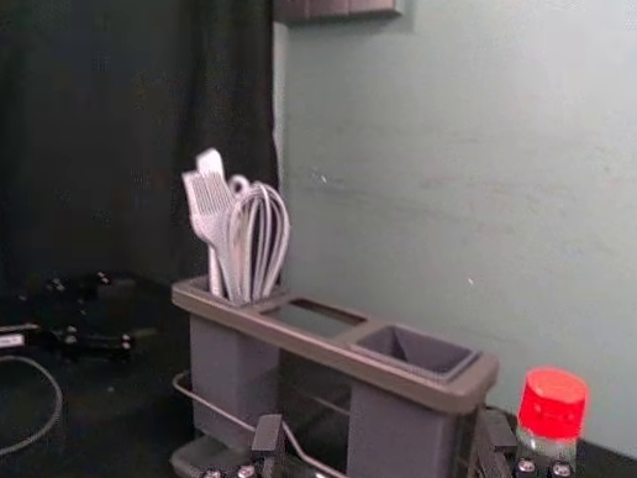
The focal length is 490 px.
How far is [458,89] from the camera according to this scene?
77.5 cm

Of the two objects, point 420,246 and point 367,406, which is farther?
point 420,246

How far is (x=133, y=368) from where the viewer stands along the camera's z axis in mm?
567

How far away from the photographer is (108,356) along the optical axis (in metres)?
0.419

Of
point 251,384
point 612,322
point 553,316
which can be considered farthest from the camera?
point 553,316

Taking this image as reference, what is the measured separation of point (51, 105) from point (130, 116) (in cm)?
12.0

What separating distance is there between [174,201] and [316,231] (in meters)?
0.281

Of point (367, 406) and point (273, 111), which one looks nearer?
point (367, 406)

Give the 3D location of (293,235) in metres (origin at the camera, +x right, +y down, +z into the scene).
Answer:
(-0.052, -0.008, 1.040)

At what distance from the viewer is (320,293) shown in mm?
1018

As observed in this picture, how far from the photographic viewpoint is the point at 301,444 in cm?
44.7

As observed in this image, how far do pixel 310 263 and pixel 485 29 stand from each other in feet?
1.788

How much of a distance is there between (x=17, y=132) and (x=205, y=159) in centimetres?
53.5

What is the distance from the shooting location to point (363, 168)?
2.977 feet

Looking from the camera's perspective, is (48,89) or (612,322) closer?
(612,322)

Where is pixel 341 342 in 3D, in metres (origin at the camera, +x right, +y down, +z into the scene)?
(0.014, 0.061, 0.283)

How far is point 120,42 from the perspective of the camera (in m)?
0.823

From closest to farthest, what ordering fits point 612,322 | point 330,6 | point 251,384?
1. point 251,384
2. point 612,322
3. point 330,6

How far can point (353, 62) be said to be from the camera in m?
0.883

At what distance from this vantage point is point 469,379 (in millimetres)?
247

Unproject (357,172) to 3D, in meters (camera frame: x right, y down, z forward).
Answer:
(0.074, -0.125, 0.919)

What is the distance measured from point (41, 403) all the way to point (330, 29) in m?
0.748

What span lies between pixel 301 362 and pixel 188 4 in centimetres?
65.6
